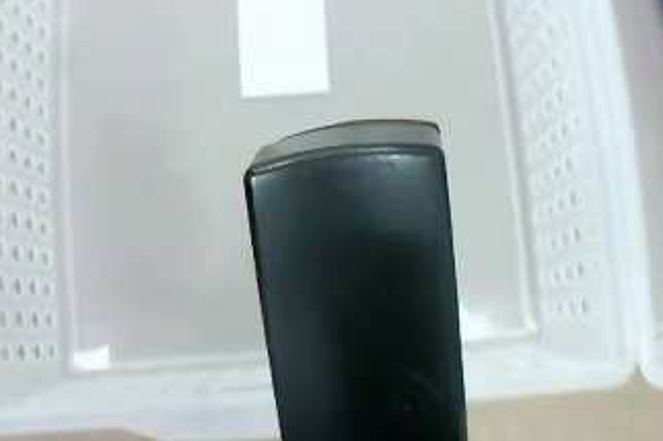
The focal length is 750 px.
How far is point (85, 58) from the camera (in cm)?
29.2
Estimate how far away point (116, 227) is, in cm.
29.1
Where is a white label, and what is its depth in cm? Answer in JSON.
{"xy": [281, 36], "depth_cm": 29.1}
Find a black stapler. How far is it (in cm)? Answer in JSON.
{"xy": [365, 437], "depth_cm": 10.5}
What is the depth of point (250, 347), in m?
0.289
